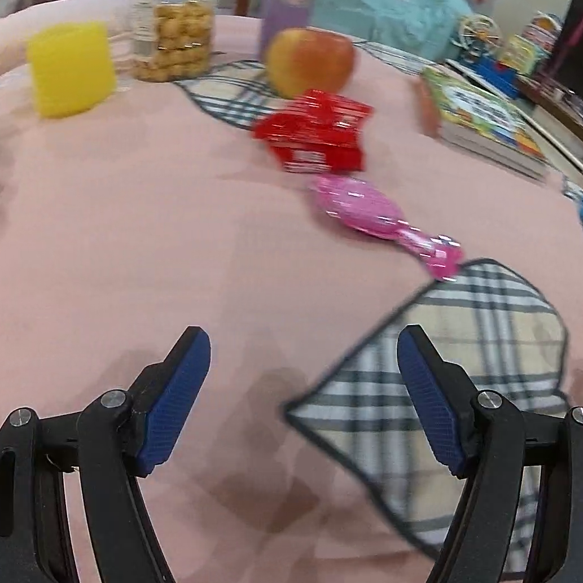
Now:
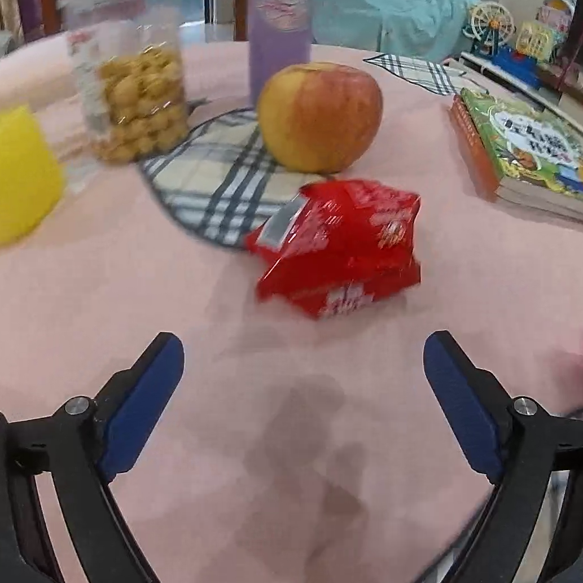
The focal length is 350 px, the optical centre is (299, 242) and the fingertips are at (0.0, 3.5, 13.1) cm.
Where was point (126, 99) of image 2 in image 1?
[171, 34]
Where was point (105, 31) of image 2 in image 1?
out of view
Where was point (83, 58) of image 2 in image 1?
out of view
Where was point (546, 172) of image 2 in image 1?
[482, 126]
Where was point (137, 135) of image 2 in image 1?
[174, 62]
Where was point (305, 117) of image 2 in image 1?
[300, 60]
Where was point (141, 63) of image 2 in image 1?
[184, 11]
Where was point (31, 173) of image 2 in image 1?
[98, 68]
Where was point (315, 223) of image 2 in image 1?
[297, 104]
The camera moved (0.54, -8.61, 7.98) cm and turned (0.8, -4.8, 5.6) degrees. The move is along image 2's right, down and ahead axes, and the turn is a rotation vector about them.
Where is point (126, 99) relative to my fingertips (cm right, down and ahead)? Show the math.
Same point in image 1: (171, 34)
Lens distortion: too large to triangulate
Depth ≈ 21.9 cm
Right of the camera ≈ -12.8 cm
Down from the camera ≈ -10.5 cm
Offset = (right, down, depth) - fingertips = (-12.8, -10.5, 21.9) - (0.0, 3.5, 13.1) = (-12.8, -14.0, 8.8) cm
Would the fingertips close on that exact spot? no
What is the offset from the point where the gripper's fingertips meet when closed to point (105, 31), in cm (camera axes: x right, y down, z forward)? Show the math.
Same point in image 1: out of view, so can't triangulate
Depth ≈ 18.6 cm
Right of the camera ≈ -13.8 cm
Down from the camera ≈ -15.0 cm
Offset = (right, down, depth) - fingertips = (-13.8, -15.0, 18.6) - (0.0, 3.5, 13.1) = (-13.8, -18.5, 5.5) cm
Would the fingertips close on that exact spot? no
